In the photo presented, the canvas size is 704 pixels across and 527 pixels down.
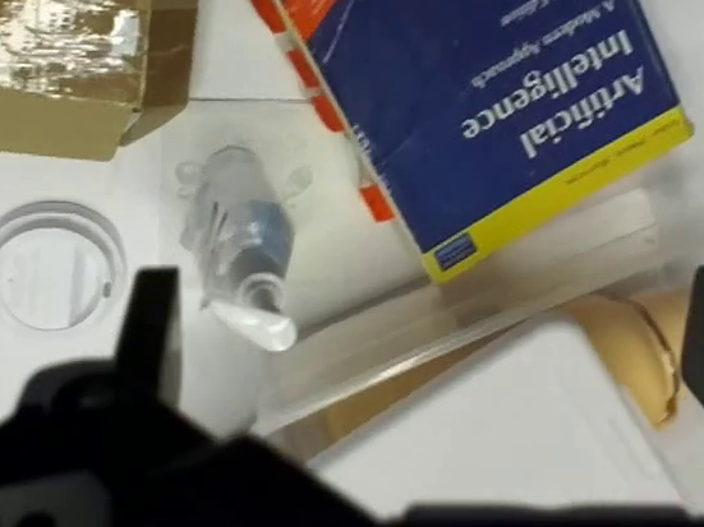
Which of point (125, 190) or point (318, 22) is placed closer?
point (318, 22)

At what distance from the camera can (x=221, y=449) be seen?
97 millimetres

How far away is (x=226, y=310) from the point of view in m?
0.436

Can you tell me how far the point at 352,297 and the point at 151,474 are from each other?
0.533m

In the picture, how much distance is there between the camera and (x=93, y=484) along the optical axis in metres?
0.106

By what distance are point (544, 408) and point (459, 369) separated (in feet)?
0.181

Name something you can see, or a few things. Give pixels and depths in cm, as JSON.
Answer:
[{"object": "white disc", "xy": [50, 266], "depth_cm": 55.4}]

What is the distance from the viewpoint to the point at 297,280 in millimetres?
616

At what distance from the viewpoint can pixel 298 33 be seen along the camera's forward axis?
50.4 centimetres

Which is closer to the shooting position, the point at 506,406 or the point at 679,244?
the point at 506,406

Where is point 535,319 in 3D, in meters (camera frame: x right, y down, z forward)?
(0.097, 0.029, 0.519)

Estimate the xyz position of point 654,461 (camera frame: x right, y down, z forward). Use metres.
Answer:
(0.168, 0.110, 0.557)

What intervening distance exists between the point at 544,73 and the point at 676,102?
0.289ft

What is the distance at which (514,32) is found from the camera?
0.538m

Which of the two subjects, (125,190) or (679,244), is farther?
(679,244)

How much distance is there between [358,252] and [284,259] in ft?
0.462

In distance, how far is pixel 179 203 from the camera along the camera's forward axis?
57.9cm

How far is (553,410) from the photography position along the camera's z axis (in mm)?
534
